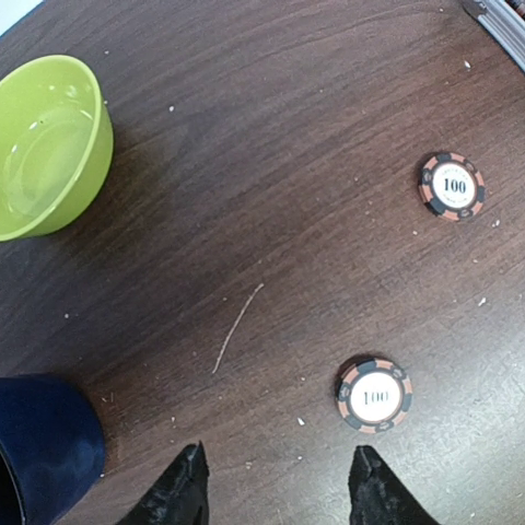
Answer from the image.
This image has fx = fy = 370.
[request] Please say if the green bowl @ x=37, y=142 is on the left or right of the tool.
[A] right
[B] left
[reply] [B]
[request] My hand camera: how far up or down to the dark blue cylindrical mug @ x=10, y=448 from my aim?
[A] down 26 millimetres
[B] up 26 millimetres
[reply] [A]
[request] How far does the hand need to go straight ahead to be even with the dark blue cylindrical mug @ x=10, y=448? Use millimetres.
[reply] 9 millimetres.
[request] Which way, and how far, should the hand shift sideways to be centered on the dark blue cylindrical mug @ x=10, y=448?
[A] left 110 millimetres
[B] right 110 millimetres
[reply] [A]
[request] Could you estimate how far the green bowl @ x=37, y=142 is from the camera?
[A] 202 millimetres
[B] 308 millimetres
[reply] [A]
